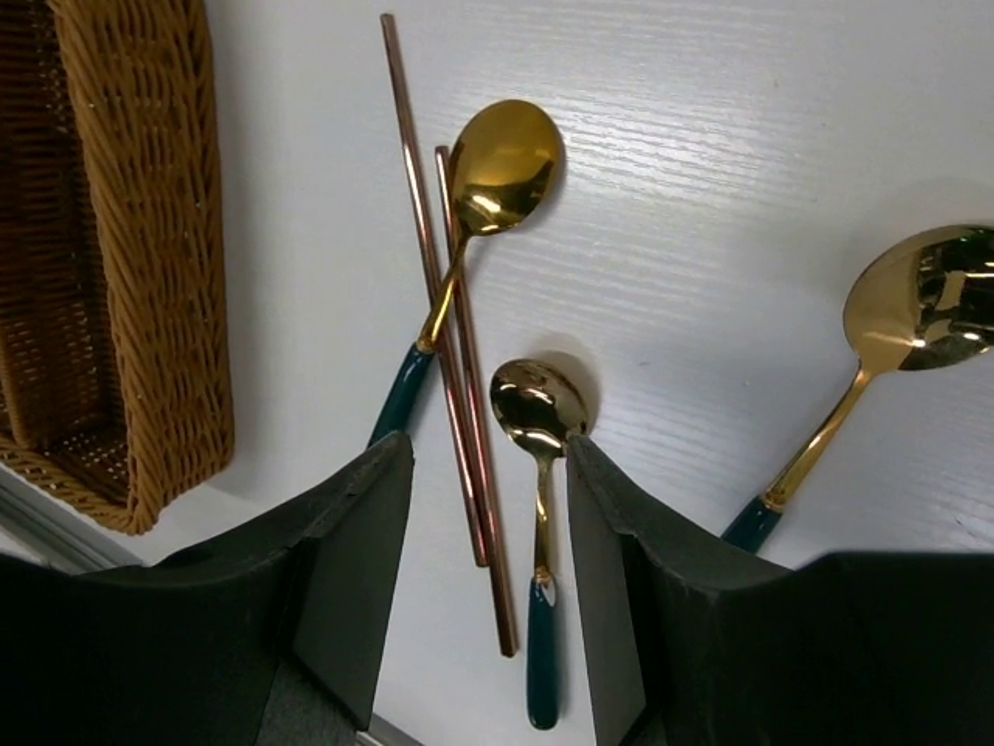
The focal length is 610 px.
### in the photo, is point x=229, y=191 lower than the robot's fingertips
no

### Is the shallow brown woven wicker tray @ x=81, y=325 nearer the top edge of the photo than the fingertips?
yes

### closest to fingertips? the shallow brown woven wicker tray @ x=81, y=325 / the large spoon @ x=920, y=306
the large spoon

